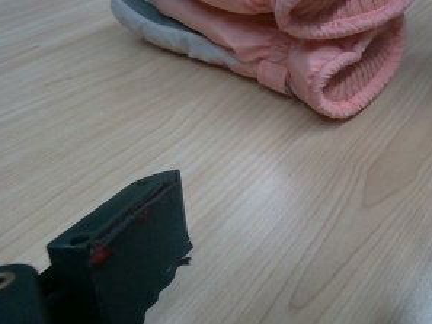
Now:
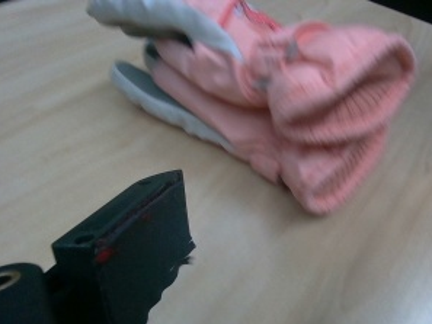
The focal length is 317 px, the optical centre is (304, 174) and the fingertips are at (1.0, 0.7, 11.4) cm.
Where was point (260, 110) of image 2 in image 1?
[267, 15]
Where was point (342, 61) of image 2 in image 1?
out of view
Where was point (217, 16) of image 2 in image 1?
out of view
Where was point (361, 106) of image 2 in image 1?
out of view
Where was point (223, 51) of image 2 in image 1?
out of view
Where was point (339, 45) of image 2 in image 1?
out of view
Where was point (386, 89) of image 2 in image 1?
out of view
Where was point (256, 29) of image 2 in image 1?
out of view
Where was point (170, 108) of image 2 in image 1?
[174, 31]
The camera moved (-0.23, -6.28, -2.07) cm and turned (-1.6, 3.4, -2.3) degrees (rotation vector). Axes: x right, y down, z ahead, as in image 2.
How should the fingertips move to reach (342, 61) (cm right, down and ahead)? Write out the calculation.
Match in image 1: out of view, so can't triangulate
Estimated depth ≈ 15.9 cm
Right of the camera = (x − centre x) × depth / focal length = (342 − 304) × 15.9 / 317 = 1.9 cm
Down from the camera = (y − centre y) × depth / focal length = (61 − 174) × 15.9 / 317 = -5.7 cm
From the fingertips = (right, down, depth) − fingertips = (1.9, -5.7, 15.9) − (1.0, 0.7, 11.4) = (0.9, -6.4, 4.5) cm
Between the fingers? no
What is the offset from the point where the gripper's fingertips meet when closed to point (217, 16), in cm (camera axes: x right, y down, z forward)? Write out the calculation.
Match in image 1: out of view, so can't triangulate
Estimated depth ≈ 17.9 cm
Right of the camera = (x − centre x) × depth / focal length = (217 − 304) × 17.9 / 317 = -4.9 cm
Down from the camera = (y − centre y) × depth / focal length = (16 − 174) × 17.9 / 317 = -8.9 cm
From the fingertips = (right, down, depth) − fingertips = (-4.9, -8.9, 17.9) − (1.0, 0.7, 11.4) = (-5.9, -9.6, 6.5) cm
Between the fingers? no
